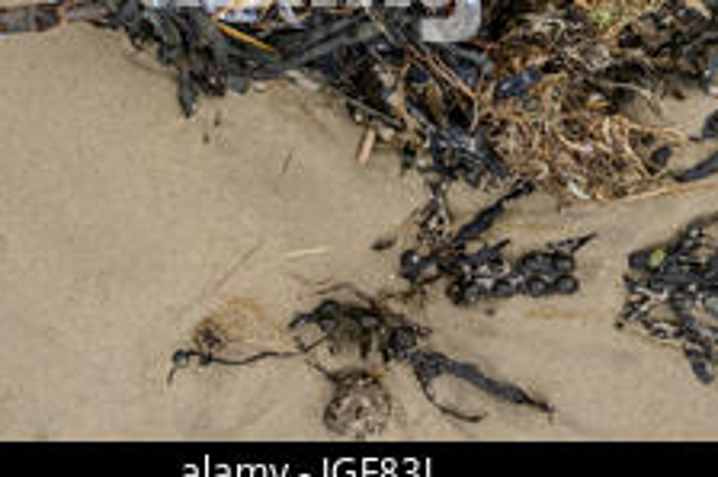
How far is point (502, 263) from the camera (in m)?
1.189
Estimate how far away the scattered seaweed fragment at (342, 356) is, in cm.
120.8
